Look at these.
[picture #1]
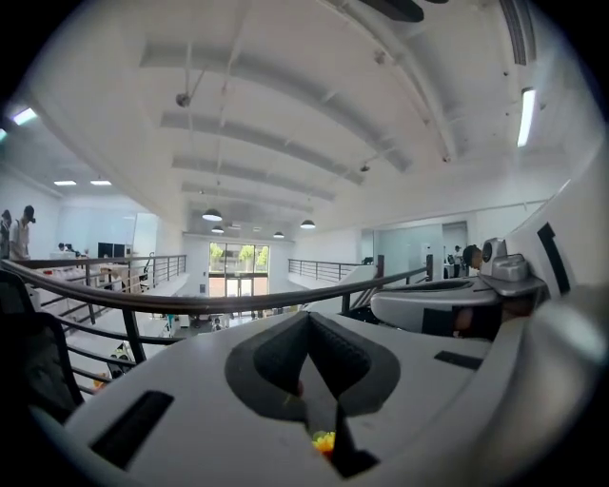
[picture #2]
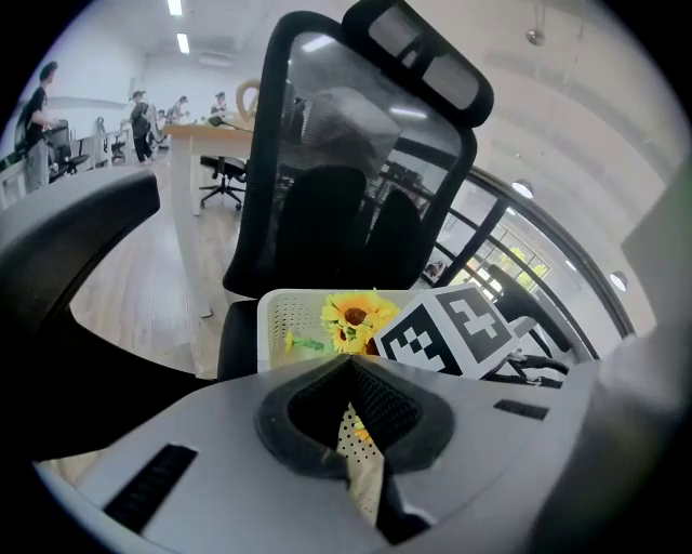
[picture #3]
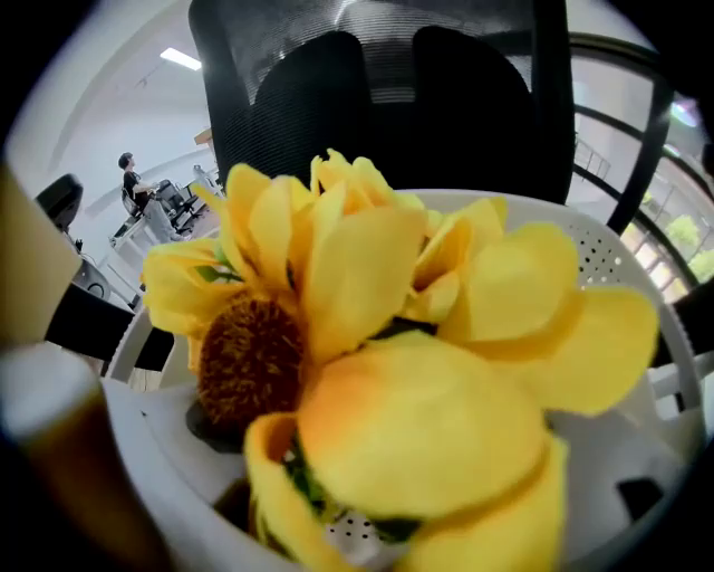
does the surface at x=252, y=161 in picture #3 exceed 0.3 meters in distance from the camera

No

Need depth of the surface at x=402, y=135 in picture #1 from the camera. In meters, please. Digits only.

2.29

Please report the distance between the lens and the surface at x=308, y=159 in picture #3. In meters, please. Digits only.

0.16

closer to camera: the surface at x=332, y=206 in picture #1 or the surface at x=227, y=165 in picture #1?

surface at x=227, y=165 in picture #1

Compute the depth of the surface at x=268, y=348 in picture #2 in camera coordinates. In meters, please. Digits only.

0.14

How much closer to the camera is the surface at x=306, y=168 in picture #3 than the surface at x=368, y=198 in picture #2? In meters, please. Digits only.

0.13

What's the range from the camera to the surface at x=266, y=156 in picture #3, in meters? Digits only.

0.16

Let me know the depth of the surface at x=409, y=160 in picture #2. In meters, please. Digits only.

0.28

